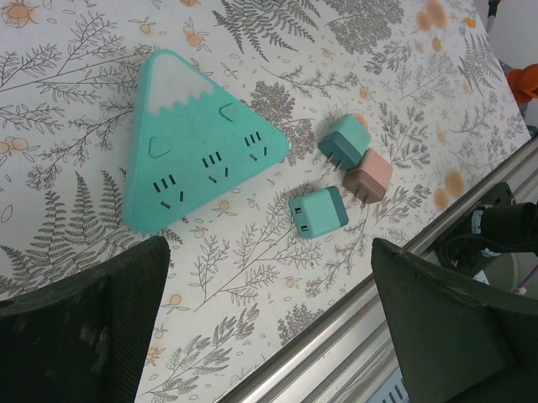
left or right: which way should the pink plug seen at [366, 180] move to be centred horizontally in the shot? Left.
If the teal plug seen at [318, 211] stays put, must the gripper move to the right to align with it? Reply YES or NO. YES.
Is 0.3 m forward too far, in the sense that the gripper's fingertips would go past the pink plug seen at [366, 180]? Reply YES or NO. YES.
